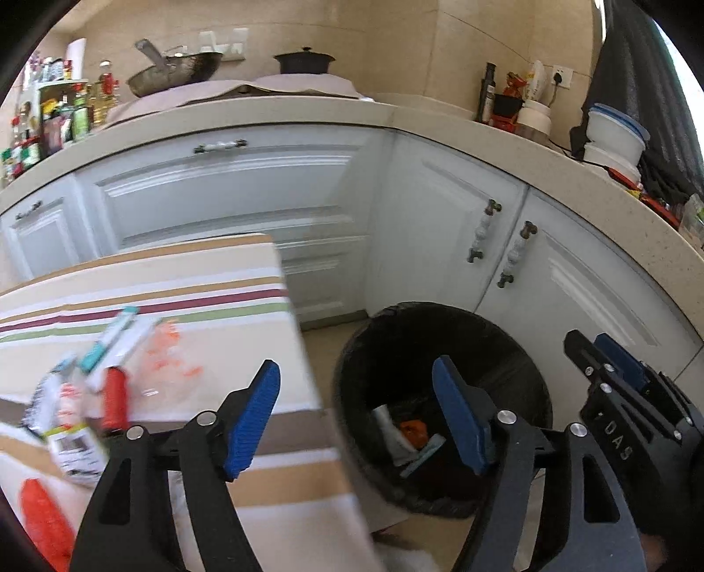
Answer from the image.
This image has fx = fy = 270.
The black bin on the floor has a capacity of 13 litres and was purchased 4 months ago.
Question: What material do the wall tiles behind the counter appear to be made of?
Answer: Ceramic or stone

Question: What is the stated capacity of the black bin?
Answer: 13 litres

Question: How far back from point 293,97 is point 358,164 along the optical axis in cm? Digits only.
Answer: 17.9

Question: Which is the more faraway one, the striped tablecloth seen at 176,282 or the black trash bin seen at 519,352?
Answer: black trash bin

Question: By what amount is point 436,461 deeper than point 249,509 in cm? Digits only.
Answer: 24.6

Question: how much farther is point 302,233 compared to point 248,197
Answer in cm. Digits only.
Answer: 12.4

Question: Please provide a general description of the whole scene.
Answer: The photo shows a kitchen with pale cabinets beneath a curved-looking countertop that holds cookware, bottles and containers. In the foreground, a table with a striped covering has several small items and wrappers on it, and a dark round bin containing some discarded items stands beside it. Black gripper fingers with blue pads extend into the view from the lower edge.

